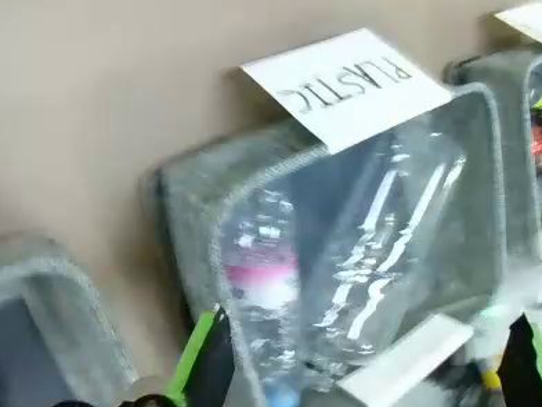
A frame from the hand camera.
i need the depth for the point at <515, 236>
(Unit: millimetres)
Depth: 493 millimetres.
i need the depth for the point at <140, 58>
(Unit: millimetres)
Depth: 326 millimetres.
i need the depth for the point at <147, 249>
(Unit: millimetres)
Depth: 346 millimetres.
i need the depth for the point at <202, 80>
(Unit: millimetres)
Depth: 354 millimetres.
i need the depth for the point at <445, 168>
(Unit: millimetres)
Depth: 458 millimetres.
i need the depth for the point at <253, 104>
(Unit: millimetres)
Depth: 381 millimetres.
